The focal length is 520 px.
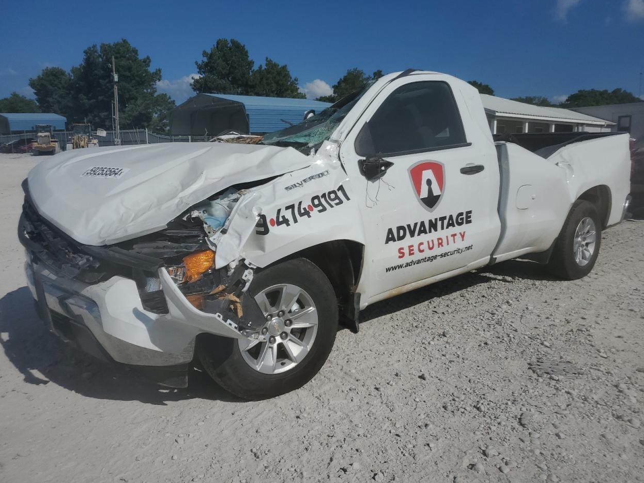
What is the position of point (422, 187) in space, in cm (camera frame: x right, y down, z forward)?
(75, -40, 385)

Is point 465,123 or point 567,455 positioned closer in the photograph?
point 567,455

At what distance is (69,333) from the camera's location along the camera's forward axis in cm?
315

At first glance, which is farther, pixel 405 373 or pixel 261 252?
pixel 405 373

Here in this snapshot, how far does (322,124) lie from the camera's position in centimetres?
394

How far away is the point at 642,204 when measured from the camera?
980 centimetres

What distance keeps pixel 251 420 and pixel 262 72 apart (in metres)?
53.4

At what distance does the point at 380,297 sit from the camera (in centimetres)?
384

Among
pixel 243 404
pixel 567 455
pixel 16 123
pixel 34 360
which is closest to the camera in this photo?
pixel 567 455

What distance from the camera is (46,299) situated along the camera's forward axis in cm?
318

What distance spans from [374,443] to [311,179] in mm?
1599

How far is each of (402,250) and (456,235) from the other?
0.61 metres

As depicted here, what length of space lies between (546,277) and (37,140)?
4100cm

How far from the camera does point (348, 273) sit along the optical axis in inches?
142

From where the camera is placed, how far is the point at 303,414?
312 centimetres

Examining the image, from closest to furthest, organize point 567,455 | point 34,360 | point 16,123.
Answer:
point 567,455 → point 34,360 → point 16,123

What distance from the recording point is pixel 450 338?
13.7 feet

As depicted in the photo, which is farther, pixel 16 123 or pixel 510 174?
pixel 16 123

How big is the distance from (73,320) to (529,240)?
388 cm

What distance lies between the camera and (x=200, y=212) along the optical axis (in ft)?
9.63

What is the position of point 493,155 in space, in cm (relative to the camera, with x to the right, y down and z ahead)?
(146, -73, 439)

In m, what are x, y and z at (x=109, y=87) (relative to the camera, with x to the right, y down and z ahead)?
(-25.98, -18.79, 63.14)

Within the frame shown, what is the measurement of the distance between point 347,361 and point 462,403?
925 mm
